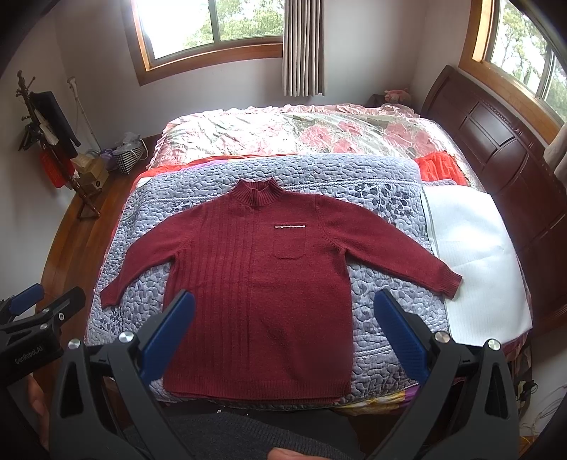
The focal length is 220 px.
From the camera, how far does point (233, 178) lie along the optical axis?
2.323 feet

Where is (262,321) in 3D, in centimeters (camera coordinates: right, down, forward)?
(-5.3, 21.1, 48.2)

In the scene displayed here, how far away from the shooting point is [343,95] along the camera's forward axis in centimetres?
172.3

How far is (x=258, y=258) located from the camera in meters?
0.57

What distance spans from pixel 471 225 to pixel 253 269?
0.75 meters

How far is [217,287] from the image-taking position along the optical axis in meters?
0.52

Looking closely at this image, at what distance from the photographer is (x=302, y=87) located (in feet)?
5.20

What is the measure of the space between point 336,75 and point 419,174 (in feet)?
4.92

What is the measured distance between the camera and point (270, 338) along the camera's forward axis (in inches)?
18.30

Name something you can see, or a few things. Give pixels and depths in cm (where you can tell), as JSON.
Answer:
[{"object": "white sheet", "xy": [475, 248]}, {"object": "small chest pocket", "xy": [290, 241], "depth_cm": 58.9}, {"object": "dark wooden headboard", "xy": [496, 142]}]

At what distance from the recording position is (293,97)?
5.819 ft

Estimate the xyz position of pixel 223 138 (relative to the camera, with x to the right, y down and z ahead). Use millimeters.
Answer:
(-386, -581, 1225)

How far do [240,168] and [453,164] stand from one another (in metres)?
1.01

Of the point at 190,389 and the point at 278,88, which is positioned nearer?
the point at 190,389

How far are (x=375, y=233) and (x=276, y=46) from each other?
178.0 cm

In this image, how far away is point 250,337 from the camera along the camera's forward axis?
46.2cm

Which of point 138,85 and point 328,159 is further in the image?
point 138,85

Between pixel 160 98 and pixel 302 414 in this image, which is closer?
pixel 302 414
